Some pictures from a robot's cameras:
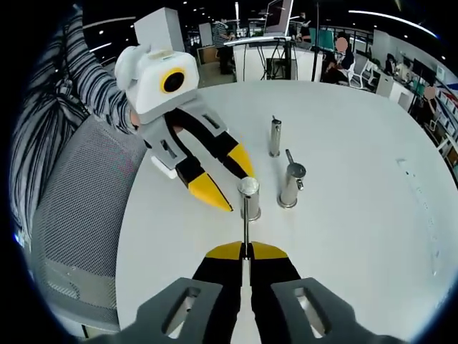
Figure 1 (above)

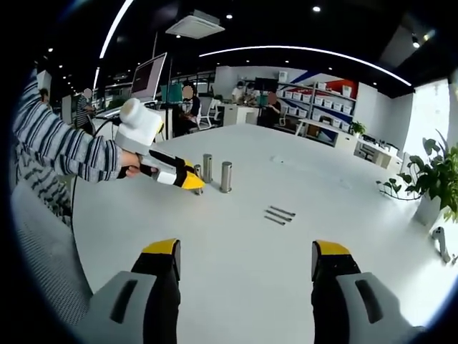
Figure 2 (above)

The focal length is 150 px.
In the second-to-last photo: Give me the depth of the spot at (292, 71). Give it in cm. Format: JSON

{"answer_cm": 150.3}

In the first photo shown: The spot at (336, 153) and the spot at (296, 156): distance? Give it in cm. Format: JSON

{"answer_cm": 8.5}

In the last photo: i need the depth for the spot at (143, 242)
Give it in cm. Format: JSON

{"answer_cm": 17.5}

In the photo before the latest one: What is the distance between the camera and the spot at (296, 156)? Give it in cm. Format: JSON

{"answer_cm": 23.5}

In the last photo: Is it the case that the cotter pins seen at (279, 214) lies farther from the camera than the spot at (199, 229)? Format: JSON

{"answer": true}

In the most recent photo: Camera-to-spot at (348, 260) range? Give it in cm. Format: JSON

{"answer_cm": 6.2}

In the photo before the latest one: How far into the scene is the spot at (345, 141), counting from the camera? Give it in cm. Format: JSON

{"answer_cm": 24.9}

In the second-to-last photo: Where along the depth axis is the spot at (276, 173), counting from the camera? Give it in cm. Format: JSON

{"answer_cm": 21.8}

